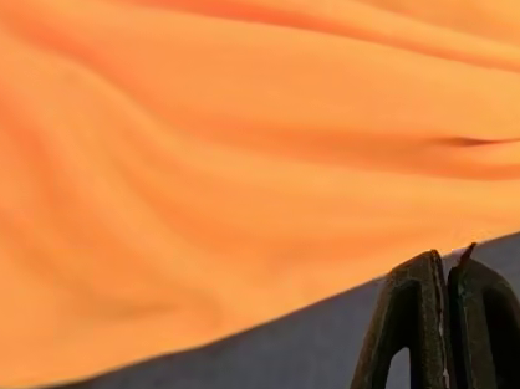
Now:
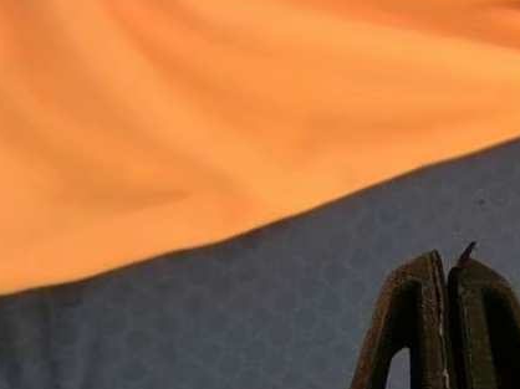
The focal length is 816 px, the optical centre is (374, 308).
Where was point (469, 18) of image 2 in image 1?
[410, 153]
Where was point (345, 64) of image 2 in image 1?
[306, 196]
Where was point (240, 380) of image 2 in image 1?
out of view
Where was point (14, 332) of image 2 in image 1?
out of view
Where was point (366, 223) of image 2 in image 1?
[329, 324]
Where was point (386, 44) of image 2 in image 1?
[340, 178]
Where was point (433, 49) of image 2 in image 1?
[380, 180]
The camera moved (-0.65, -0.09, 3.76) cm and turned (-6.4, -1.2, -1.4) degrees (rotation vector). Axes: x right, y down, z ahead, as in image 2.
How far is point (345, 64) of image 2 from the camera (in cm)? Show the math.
In image 1: (306, 196)
Lens distortion: small
With the camera's turn undone = (306, 196) rotated by (6.4, 1.2, 1.4) degrees = (326, 100)
Shift in y = 100 − 64 = 36 px
Pixels from centre = 100 − 308 = -208 px
Depth = (focal length × move down − pixels from centre × move ahead) / shift = (816 × (-0.09) − (-208) × 3.76) / 36 = (-73.44 − (-782.08)) / 36 = 708.64 / 36 = 19.7 cm
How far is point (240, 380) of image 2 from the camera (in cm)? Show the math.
In image 1: out of view, so can't triangulate
Depth ≈ 22.2 cm
